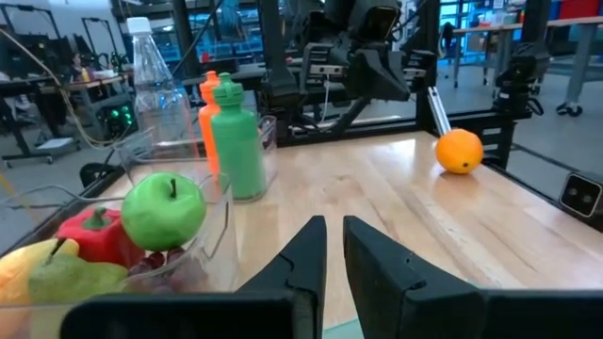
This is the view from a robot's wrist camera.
<question>Is it true or false that the orange at (459, 151) lies on the side of the green apple opposite the left?</question>
<answer>True</answer>
<question>Reading the photo row by row from the bottom, which of the green apple or the green bottle at (236, 137) would you reach first?</question>
<answer>The green apple</answer>
<question>If the green apple were pushed to the left in the image, would it end up nearer the photo's centre?</question>
<answer>No</answer>
<question>Sweeping your gaze from the left side of the picture, which of the green bottle at (236, 137) or the orange at (459, 151) would you notice earlier?</question>
<answer>The green bottle</answer>
<question>Of the orange at (459, 151) and the green apple, is the green apple the one that isn't nearer the camera?</question>
<answer>No</answer>
